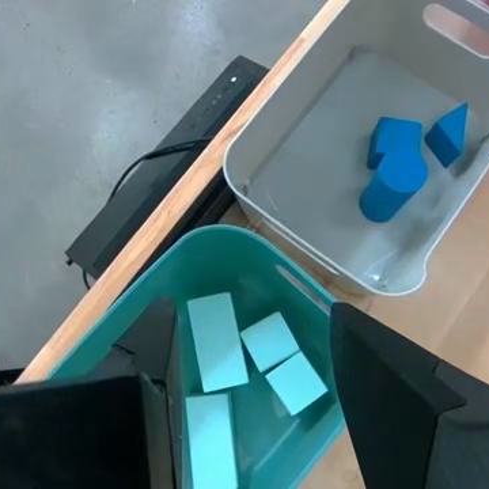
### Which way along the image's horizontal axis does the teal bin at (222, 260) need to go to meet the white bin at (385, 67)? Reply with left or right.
right

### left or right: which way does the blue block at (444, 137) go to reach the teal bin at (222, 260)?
left

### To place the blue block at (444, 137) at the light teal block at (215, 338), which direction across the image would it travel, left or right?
left

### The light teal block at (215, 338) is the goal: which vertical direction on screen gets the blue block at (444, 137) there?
down

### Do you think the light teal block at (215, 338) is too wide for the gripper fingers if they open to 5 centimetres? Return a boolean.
false

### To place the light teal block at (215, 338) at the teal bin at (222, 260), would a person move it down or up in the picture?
up

